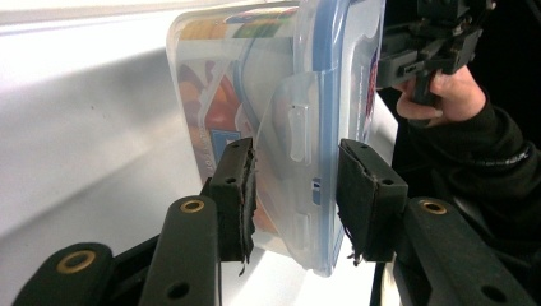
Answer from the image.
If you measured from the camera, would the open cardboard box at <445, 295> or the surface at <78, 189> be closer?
Open cardboard box not found.
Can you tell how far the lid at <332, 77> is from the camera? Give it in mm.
~84 mm.
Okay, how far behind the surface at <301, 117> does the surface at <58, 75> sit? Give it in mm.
~45 mm.
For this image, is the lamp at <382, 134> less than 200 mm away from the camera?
Lamp not found.
